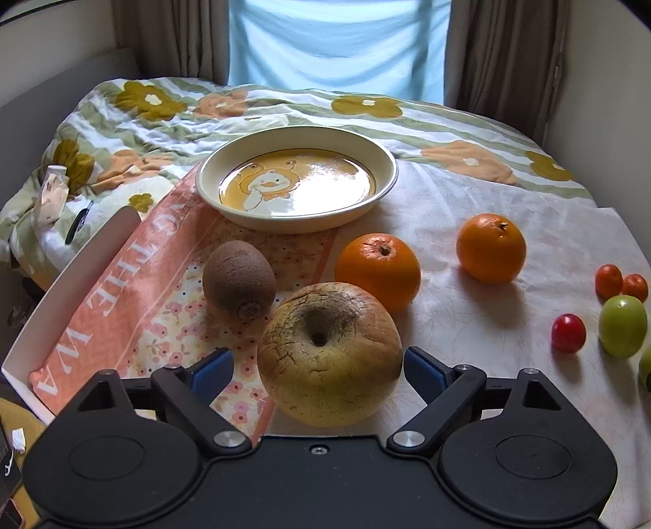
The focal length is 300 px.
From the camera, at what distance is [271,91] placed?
1.04 meters

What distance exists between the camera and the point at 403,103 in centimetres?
98.0

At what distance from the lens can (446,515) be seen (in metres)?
0.04

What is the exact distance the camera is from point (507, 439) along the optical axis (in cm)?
5.4

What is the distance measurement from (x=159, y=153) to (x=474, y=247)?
0.95 m

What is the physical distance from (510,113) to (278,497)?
5.431 ft

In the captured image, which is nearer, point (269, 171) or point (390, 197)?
point (390, 197)

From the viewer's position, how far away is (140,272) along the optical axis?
0.22 m

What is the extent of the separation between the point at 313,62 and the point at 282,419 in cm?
161.4

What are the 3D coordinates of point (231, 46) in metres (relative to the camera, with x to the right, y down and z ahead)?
(-0.463, -1.253, 1.197)

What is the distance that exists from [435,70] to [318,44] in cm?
60.9

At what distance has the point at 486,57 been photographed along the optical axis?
93.4cm

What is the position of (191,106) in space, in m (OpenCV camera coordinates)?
(-0.528, -0.734, 1.024)

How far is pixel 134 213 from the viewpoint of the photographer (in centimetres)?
25.0

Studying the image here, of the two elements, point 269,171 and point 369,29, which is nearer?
point 269,171

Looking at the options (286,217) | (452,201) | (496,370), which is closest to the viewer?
(496,370)

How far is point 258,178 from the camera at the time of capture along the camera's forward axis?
31.0 centimetres
